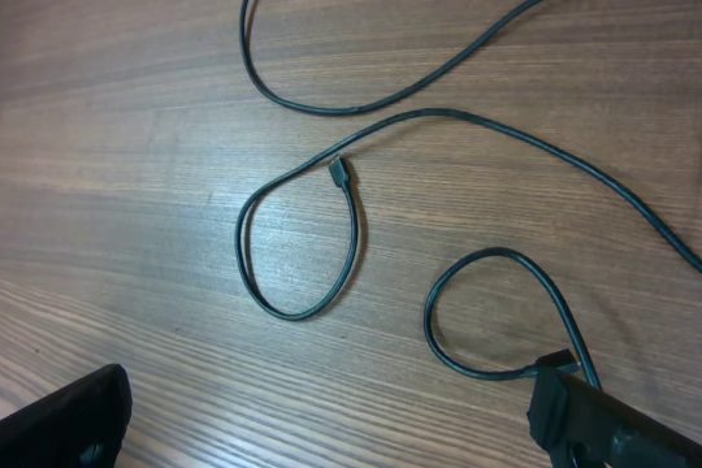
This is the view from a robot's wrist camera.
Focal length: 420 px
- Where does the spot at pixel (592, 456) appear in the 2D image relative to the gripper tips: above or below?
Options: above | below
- below
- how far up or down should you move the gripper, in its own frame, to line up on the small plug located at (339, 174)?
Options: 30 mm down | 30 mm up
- 30 mm down
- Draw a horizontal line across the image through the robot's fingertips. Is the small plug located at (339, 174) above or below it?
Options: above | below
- above
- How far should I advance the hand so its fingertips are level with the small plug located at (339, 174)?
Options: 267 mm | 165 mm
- 267 mm
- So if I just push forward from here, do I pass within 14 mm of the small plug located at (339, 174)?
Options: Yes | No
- No
